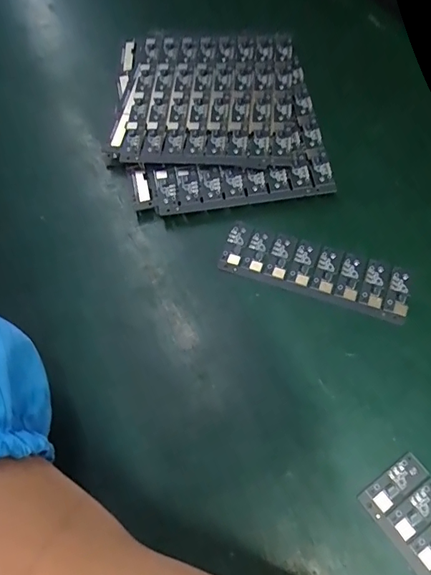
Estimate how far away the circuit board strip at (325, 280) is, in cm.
23.2
